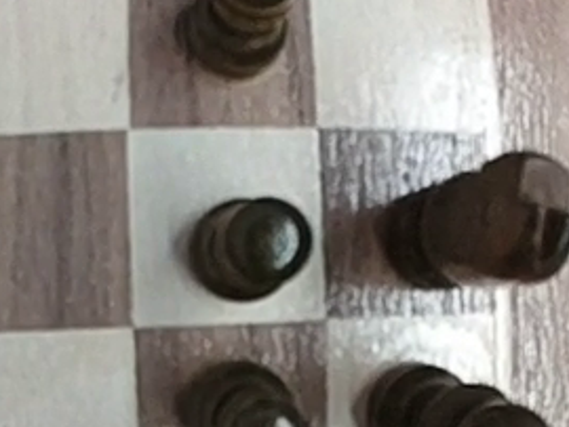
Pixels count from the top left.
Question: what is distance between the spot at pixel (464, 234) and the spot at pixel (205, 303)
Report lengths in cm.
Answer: roughly 4.1 cm

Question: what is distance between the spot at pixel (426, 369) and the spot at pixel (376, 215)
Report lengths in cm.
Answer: roughly 2.6 cm

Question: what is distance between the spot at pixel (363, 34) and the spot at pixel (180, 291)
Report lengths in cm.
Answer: roughly 5.2 cm

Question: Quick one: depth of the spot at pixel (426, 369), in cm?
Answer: The spot at pixel (426, 369) sits about 10.4 cm away.

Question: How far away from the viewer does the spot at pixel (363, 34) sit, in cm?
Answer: 11.7 cm from the camera.

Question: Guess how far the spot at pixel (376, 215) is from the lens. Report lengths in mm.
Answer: About 113 mm from the camera.

